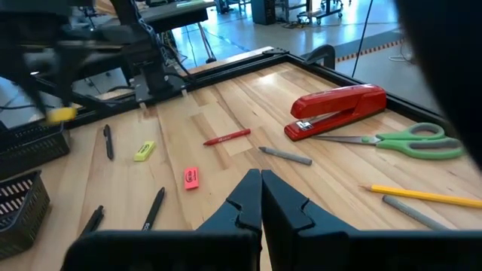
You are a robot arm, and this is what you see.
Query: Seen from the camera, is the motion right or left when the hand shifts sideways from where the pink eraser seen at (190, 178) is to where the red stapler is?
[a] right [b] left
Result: a
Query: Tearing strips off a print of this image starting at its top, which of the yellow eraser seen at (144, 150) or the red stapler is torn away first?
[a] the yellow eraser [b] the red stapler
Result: b
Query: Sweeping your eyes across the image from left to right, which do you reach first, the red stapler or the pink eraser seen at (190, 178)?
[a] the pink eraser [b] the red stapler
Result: a
